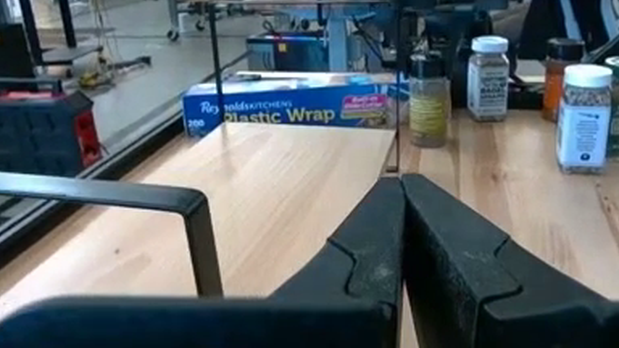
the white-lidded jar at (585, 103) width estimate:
49 millimeters
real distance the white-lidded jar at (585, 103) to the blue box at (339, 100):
299 millimeters
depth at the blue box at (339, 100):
680 millimeters
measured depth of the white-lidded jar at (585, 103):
515 millimeters
